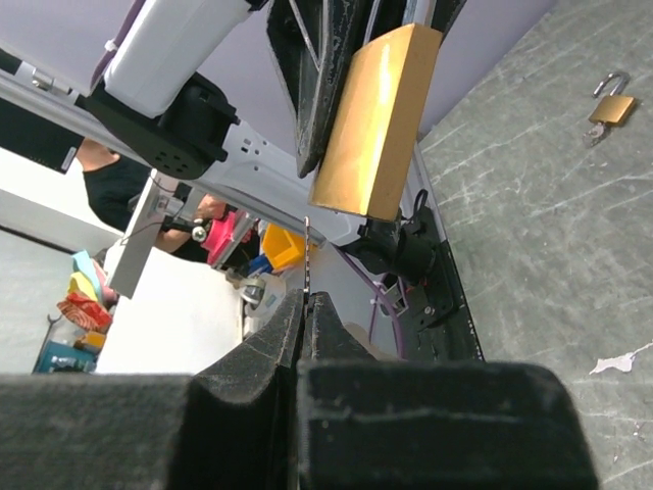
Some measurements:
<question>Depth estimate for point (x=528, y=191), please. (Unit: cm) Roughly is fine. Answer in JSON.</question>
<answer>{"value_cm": 54}</answer>
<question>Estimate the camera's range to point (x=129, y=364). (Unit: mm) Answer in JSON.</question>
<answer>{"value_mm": 2576}</answer>
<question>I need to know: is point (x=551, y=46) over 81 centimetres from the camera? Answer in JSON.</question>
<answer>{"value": false}</answer>
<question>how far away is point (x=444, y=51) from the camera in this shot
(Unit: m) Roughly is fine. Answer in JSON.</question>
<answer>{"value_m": 0.72}</answer>
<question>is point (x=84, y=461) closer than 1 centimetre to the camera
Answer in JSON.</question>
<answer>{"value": false}</answer>
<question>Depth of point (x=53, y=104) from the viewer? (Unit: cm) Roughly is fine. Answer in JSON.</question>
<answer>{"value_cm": 74}</answer>
